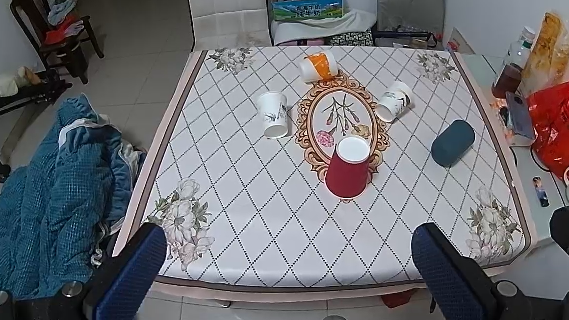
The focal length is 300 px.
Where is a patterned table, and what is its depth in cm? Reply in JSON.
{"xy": [275, 235], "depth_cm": 52.8}
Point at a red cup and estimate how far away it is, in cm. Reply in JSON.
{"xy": [347, 169], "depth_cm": 51.6}
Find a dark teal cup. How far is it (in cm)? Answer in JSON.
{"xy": [452, 142], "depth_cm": 57.9}
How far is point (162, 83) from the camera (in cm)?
197.6
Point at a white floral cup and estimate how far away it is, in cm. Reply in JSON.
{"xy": [272, 114], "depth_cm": 64.7}
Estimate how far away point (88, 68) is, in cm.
218.6
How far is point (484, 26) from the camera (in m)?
1.07
